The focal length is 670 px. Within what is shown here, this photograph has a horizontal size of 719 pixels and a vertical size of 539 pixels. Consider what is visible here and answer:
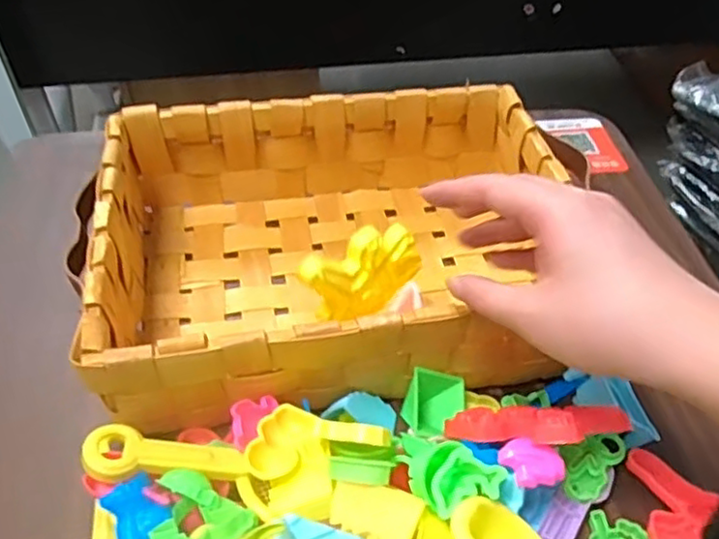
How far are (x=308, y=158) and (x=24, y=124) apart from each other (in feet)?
2.276

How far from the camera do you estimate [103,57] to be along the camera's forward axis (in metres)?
1.204

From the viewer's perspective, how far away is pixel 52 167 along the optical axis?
60.0 centimetres

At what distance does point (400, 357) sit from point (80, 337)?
177mm

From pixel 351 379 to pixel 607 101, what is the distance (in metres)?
1.620

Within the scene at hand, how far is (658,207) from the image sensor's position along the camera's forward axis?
1.907 ft

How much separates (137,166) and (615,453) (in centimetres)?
40.9

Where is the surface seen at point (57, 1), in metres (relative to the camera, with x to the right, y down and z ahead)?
(-0.489, -0.434, 1.116)

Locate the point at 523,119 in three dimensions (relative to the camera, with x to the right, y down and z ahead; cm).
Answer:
(12.6, -11.5, 51.2)

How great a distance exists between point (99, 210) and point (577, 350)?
0.305 m

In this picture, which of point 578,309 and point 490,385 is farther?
point 490,385

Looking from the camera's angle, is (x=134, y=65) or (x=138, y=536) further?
(x=134, y=65)

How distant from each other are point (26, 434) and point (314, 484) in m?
0.199

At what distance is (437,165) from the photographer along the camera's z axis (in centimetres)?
58.5

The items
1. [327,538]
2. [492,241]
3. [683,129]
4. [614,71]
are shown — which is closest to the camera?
[327,538]

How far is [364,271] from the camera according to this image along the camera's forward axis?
412 millimetres

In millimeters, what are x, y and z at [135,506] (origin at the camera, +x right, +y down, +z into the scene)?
(-116, 123, 345)

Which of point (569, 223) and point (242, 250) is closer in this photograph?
point (569, 223)

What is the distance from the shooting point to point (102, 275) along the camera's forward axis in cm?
39.2

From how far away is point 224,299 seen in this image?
1.651 feet

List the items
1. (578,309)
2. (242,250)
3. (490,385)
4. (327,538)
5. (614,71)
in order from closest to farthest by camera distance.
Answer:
(578,309) < (327,538) < (490,385) < (242,250) < (614,71)

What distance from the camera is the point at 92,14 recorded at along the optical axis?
1.158 m

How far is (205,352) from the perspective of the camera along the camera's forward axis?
35.5 cm
